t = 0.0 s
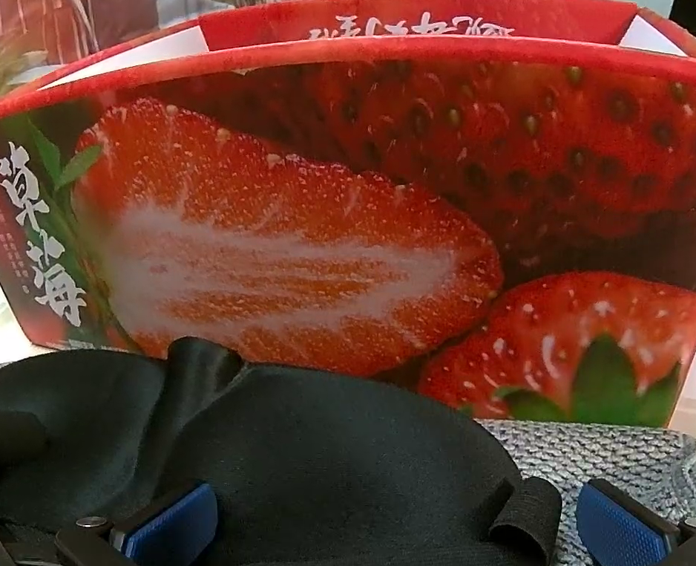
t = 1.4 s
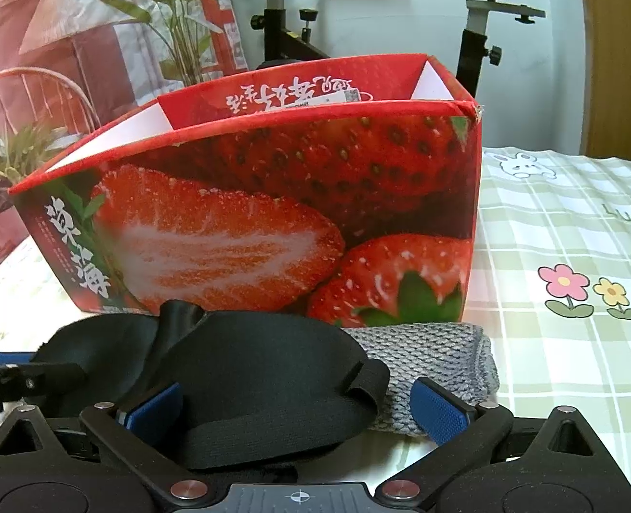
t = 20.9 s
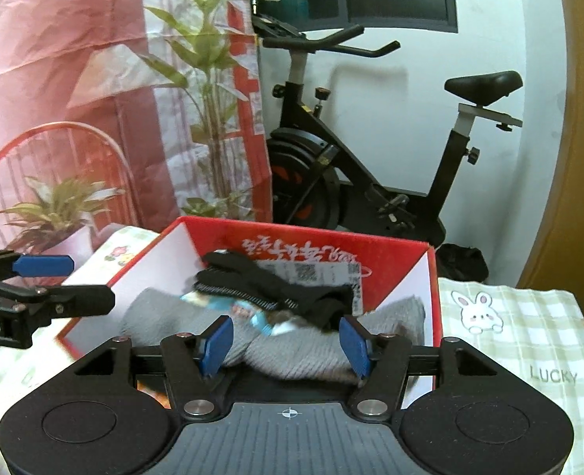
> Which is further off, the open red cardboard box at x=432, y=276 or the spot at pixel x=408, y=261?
the spot at pixel x=408, y=261
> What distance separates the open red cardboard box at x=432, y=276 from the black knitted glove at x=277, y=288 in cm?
15.2 cm
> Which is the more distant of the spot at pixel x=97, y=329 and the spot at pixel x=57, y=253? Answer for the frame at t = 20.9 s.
the spot at pixel x=57, y=253
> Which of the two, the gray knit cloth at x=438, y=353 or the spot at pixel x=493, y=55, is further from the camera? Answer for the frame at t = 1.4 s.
the spot at pixel x=493, y=55
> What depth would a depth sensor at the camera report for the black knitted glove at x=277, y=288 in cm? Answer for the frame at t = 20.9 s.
29.5 cm
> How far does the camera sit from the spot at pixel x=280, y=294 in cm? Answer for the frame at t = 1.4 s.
19.5 cm
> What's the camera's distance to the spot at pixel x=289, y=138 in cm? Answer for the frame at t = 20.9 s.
104.4 cm
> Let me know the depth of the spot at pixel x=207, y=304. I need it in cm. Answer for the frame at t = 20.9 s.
29.7 cm
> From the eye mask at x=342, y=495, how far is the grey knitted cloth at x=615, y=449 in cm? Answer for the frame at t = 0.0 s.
7.9 cm
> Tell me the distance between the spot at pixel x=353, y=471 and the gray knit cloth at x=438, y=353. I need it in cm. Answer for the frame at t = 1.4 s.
6.6 cm
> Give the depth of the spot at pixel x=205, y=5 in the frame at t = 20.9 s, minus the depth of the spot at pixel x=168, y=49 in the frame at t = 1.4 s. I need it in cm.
-10.8 cm
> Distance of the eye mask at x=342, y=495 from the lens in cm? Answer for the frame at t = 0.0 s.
12.4 cm
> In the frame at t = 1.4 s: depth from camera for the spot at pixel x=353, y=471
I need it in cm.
13.8 cm
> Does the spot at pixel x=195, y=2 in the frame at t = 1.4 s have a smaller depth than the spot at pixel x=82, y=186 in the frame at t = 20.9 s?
no
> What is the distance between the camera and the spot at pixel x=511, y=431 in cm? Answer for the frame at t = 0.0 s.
15.7 cm
